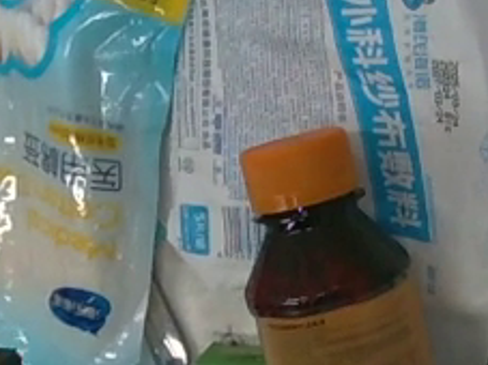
Between the brown bottle and the orange cap at pixel column 297, row 172, which one is actually bigger?
Answer:
The brown bottle
If the robot picked up the blue packet, which horizontal direction would it need to carry it to reach the brown bottle?
Answer:
Right
Consider the orange cap at pixel column 297, row 172. Is the blue packet to its right or its left in the image?
Answer:
Left
For moving the brown bottle to the blue packet, state the direction in the image: up or down.
Answer:
Up
In the image, to move the orange cap at pixel column 297, row 172 to the brown bottle, is the direction down or up?
Answer:
Down
